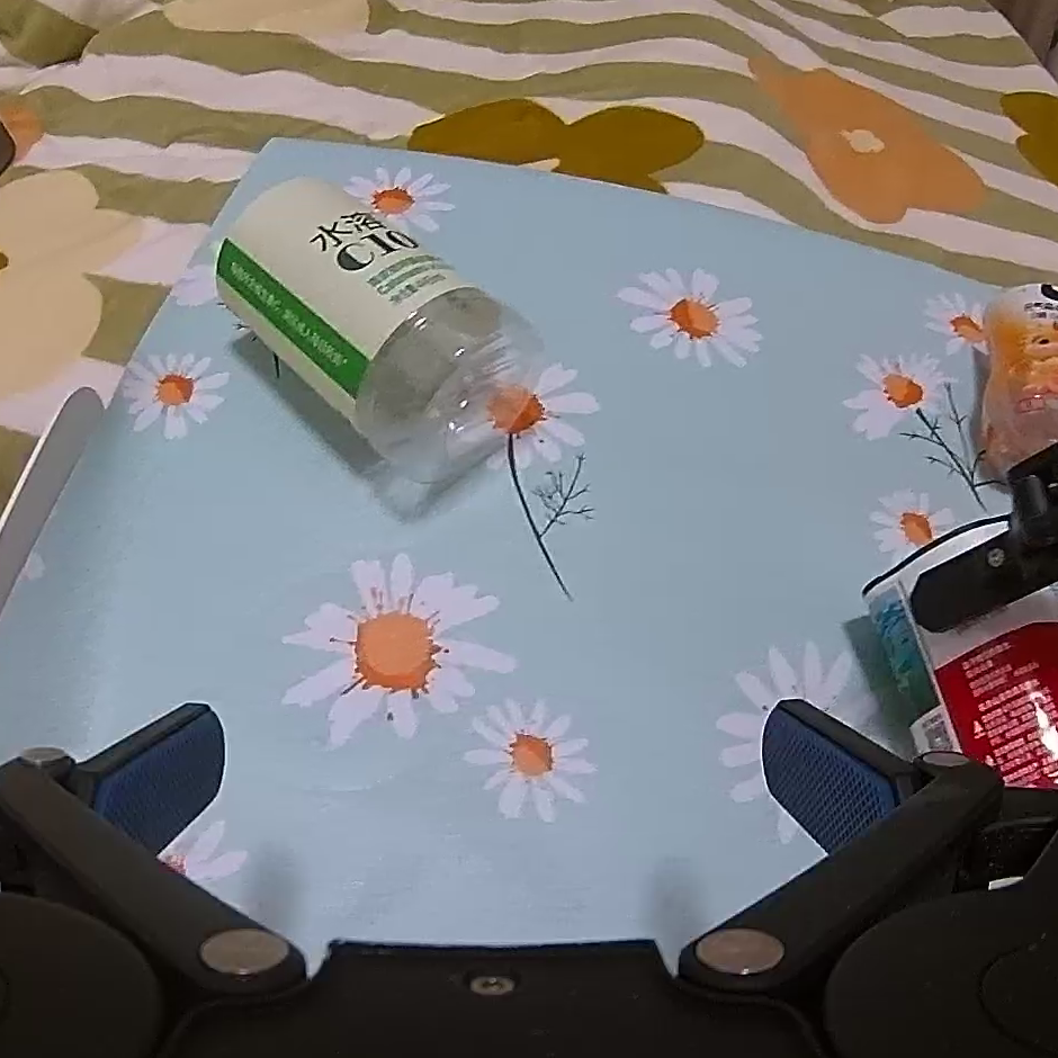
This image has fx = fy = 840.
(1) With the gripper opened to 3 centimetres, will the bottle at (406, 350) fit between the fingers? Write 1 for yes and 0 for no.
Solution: 0
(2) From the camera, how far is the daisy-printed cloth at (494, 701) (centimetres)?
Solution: 24 centimetres
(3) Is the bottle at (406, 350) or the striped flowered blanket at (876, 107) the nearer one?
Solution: the bottle
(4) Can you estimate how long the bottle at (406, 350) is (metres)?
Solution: 0.12 metres
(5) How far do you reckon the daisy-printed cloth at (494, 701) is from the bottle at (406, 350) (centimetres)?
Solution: 11 centimetres
